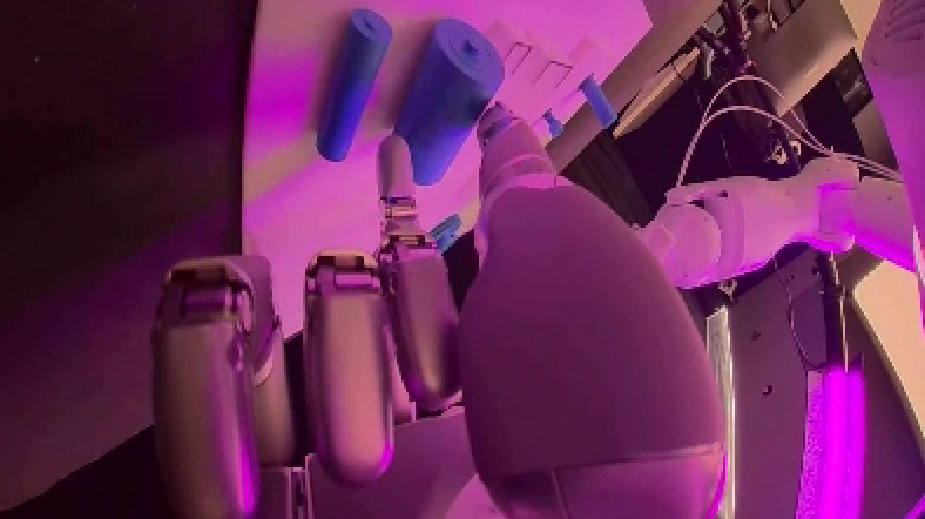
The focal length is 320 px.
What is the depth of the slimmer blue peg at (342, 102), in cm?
10.2
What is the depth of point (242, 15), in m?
0.068
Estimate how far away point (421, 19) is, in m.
0.113
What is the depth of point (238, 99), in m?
0.087
